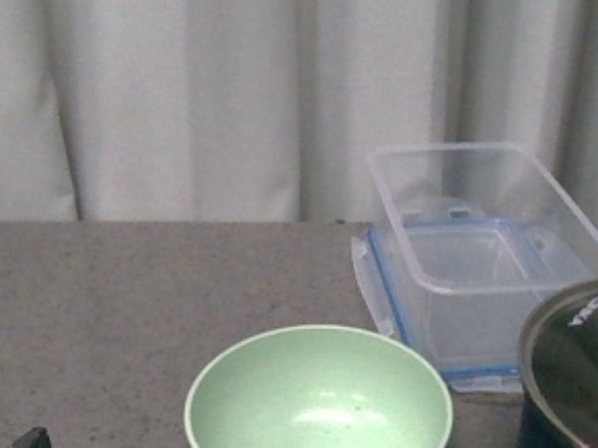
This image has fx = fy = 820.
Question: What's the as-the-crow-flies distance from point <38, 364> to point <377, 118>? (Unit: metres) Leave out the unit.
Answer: 0.317

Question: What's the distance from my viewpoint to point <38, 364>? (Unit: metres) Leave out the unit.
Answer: 0.529

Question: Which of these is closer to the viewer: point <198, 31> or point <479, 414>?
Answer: point <479, 414>

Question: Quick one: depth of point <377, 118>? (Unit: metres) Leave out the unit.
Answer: 0.656

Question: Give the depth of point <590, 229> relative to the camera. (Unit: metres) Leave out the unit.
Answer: 0.520

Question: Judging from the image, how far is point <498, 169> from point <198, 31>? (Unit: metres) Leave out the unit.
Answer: 0.254

